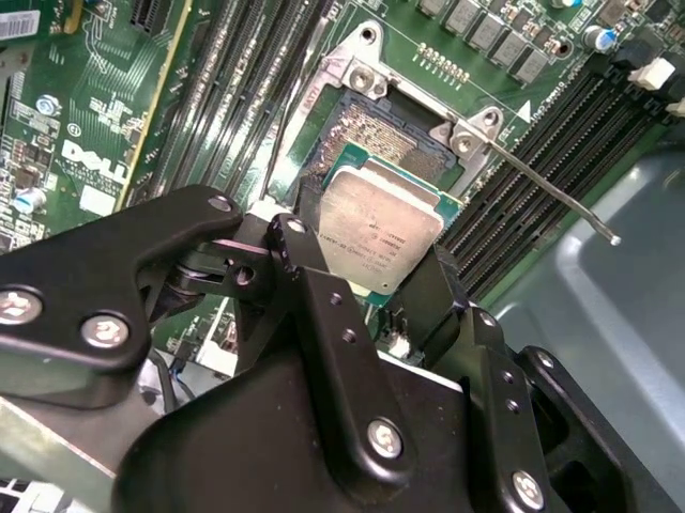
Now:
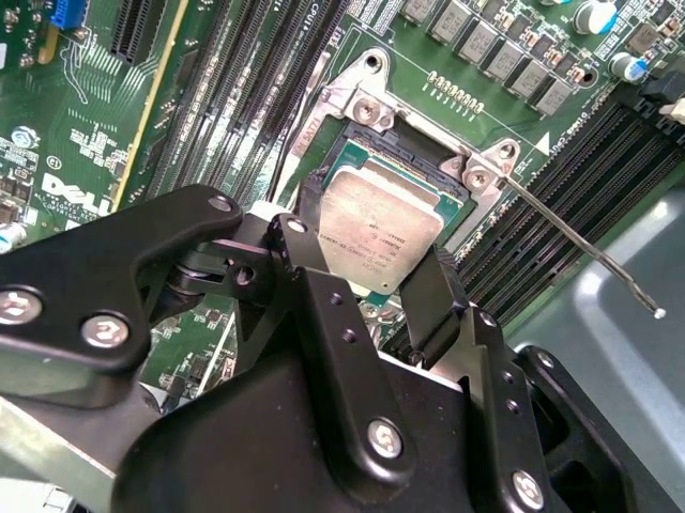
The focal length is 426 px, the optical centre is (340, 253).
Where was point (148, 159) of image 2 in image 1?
[163, 122]
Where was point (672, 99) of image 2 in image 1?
[637, 65]
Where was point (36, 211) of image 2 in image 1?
[56, 176]
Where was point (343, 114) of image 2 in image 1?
[340, 83]
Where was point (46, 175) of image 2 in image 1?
[66, 142]
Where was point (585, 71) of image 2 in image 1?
[561, 42]
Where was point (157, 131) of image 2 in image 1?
[172, 96]
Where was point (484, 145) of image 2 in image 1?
[470, 113]
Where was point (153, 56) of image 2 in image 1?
[167, 29]
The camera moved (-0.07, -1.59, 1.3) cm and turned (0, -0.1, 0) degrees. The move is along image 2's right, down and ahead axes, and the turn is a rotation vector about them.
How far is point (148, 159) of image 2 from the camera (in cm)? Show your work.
Same point in image 1: (163, 122)
Lens distortion: small
With the camera's turn undone = (163, 122) rotated by (0, 0.1, 0) degrees = (164, 122)
Parallax in y = 122 - 159 = -37 px
Pixels from centre = 122 - 253 = -131 px
Depth = (focal length · move down - pixels from centre · move ahead) / parallax = (426 · (-1.59) - (-131) · 1.3) / (-37) = (-677.34 - (-170.3)) / (-37) = -507.04 / (-37) = 13.7 cm
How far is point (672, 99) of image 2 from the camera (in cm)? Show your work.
Same point in image 1: (637, 65)
Lens distortion: small
With the camera's turn undone = (637, 65) rotated by (0, 0.1, 0) degrees = (638, 65)
Parallax in x = 638 - 672 = -34 px
Pixels from centre = 638 - 340 = 298 px
Depth = (focal length · move right - pixels from centre · move ahead) / parallax = (426 · (-0.07) - 298 · 1.3) / (-34) = (-29.82 - 387.4) / (-34) = -417.22 / (-34) = 12.3 cm
